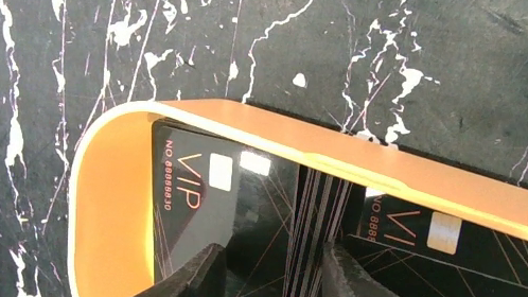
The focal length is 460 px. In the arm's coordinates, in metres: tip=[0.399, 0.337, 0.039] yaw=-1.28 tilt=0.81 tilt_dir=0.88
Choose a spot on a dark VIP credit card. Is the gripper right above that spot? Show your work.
Dark VIP credit card: pixel (224, 184)
Going straight down, the gripper lands at: (271, 253)
Error right in the picture ≈ -0.006 m
Error up in the picture ≈ 0.025 m
Picture right, in the arm's axes = (cos(yaw), sin(yaw)) = (cos(-1.28), sin(-1.28)) = (0.287, -0.958)
Picture up, in the arm's axes = (-sin(yaw), cos(yaw)) = (0.958, 0.287)
Move = error right × picture right + error up × picture up = -0.006 × (0.287, -0.958) + 0.025 × (0.958, 0.287) = (0.022, 0.013) m
Goal = tip + move = (0.399, 0.337) + (0.022, 0.013) = (0.421, 0.350) m
Length of the move = √(0.022² + 0.013²) = 0.026 m
Lined up (within 0.02 m)? 0.026 ≥ 0.02, so no
